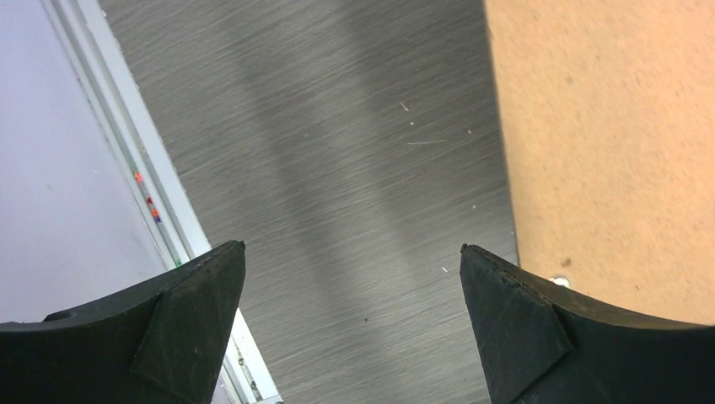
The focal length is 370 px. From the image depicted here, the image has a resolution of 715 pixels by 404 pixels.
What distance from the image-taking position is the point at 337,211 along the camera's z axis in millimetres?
371

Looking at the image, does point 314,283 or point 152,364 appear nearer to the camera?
point 152,364

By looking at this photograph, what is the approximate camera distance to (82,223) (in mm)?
347

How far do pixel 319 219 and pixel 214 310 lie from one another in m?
0.26

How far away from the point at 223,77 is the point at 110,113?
0.14 meters

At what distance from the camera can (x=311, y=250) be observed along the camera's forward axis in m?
0.38

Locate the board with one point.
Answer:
(607,127)

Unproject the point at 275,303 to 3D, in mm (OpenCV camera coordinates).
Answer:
(-88, 106, 389)

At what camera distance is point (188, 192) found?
382mm

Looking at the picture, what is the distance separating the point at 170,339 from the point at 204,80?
1.102 feet

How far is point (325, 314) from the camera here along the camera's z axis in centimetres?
38.5

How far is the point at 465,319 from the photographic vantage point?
1.221 ft

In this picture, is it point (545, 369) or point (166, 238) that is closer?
point (545, 369)

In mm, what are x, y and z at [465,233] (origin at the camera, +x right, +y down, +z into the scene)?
(107, 29, 362)

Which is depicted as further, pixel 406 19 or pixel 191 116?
pixel 191 116

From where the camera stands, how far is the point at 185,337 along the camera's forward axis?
0.10 meters

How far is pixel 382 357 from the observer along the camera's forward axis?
0.39m

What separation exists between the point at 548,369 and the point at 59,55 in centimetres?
50.1
